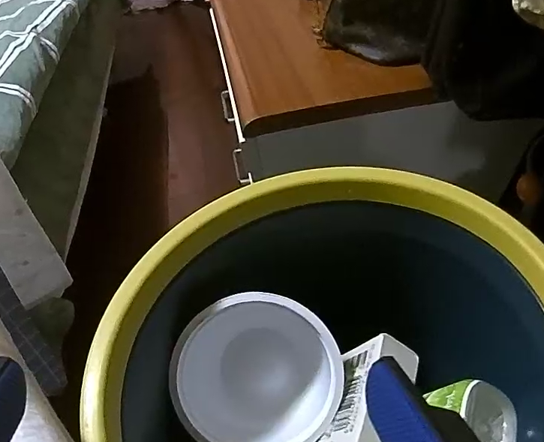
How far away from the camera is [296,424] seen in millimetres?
243

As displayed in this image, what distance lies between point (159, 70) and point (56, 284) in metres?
1.733

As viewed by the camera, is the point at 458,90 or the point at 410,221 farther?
the point at 458,90

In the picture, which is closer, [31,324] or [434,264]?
[434,264]

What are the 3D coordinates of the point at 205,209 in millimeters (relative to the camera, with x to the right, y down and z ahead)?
(-36, -6, 252)

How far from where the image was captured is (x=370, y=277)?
0.951 ft

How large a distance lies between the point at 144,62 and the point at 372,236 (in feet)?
7.014

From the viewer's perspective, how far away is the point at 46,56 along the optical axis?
0.971 m

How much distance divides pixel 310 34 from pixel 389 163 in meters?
0.249

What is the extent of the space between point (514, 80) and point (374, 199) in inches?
7.61

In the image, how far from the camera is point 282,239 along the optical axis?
0.270 meters

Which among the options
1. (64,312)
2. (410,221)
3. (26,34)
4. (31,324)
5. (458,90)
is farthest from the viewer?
(26,34)

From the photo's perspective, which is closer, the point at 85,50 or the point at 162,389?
the point at 162,389

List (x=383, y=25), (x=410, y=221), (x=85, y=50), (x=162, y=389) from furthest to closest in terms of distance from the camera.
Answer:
(x=85, y=50)
(x=383, y=25)
(x=410, y=221)
(x=162, y=389)

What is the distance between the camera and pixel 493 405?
20.6 centimetres

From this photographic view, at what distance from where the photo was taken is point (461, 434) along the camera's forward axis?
0.081 meters

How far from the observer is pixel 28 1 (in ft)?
4.103

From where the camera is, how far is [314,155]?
0.578m

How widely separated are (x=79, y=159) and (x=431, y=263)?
1.041 metres

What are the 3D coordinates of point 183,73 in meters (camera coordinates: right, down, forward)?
(-0.383, -0.671, 1.981)

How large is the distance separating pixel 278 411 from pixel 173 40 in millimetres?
2319

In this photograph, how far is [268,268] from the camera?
0.905 ft

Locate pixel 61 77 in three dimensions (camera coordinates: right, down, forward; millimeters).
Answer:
(-536, -384, 1075)
